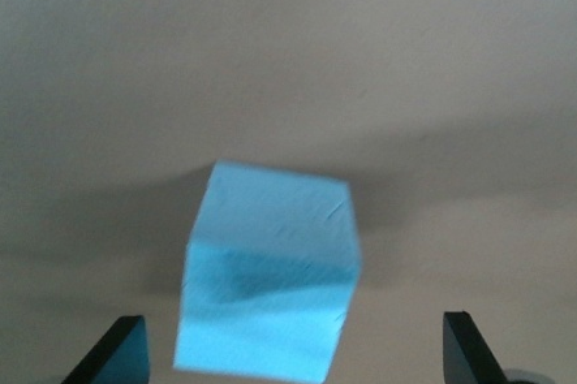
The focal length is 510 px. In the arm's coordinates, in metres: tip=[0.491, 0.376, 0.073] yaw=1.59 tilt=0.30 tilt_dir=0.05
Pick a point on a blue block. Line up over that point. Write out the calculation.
Blue block: at (271, 274)
Spot straight below the gripper: (296, 312)
Error right in the image: about -0.008 m
Error up in the image: about 0.015 m
Image right, in the arm's axes = (cos(yaw), sin(yaw)) = (cos(1.59), sin(1.59)) = (-0.019, 1.000)
Image up, in the arm's axes = (-sin(yaw), cos(yaw)) = (-1.000, -0.019)
Move = error right * image right + error up * image up = -0.008 * (-0.019, 1.000) + 0.015 * (-1.000, -0.019) = (-0.015, -0.008) m
Goal = tip + move = (0.491, 0.376) + (-0.015, -0.008) = (0.476, 0.368) m
Length of the move = sqrt((-0.015)^2 + (-0.008)^2) = 0.017 m
Lined up to begin with (within 0.02 m)? 0.017 < 0.02, so yes
